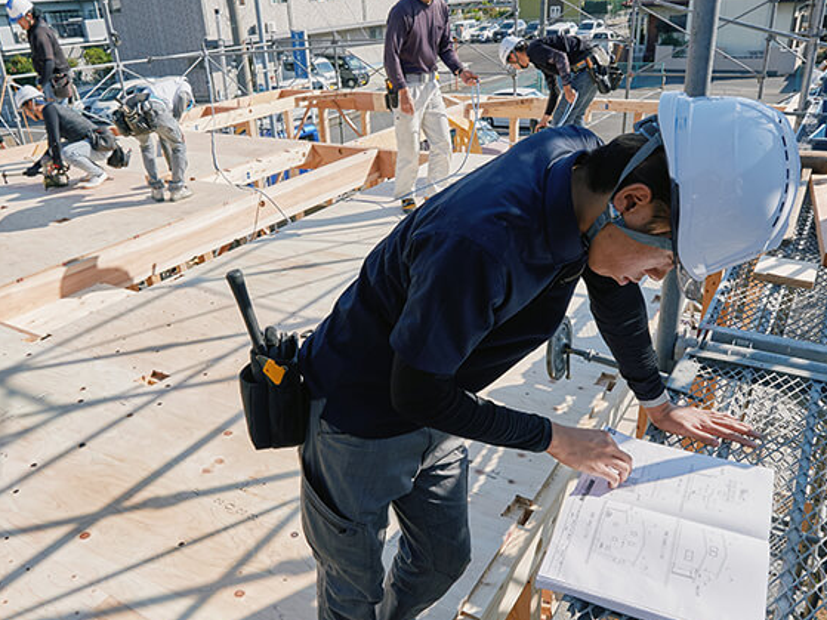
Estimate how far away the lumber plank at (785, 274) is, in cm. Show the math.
Edge pixels: (753, 266), (816, 277)
Real size ≈ 24.9 cm
Size in pixels = √((816 - 753)² + (277 - 266)²) = 64 px
Focal length ≈ 710 px
Depth = focal length · real size / size in pixels = 710 · 24.9 / 64 = 276.2 cm
